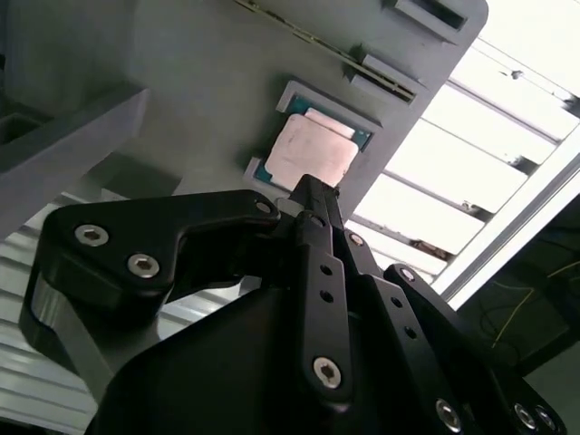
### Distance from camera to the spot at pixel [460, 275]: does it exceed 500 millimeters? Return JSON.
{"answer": false}

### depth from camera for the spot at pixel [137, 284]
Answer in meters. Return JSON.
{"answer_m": 0.068}

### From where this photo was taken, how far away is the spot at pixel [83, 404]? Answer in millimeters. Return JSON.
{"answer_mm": 392}

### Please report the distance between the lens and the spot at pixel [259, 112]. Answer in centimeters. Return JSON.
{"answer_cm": 20.3}

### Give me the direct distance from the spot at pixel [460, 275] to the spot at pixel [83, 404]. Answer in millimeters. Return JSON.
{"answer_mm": 412}

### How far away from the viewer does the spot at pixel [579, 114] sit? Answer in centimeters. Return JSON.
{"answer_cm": 20.4}

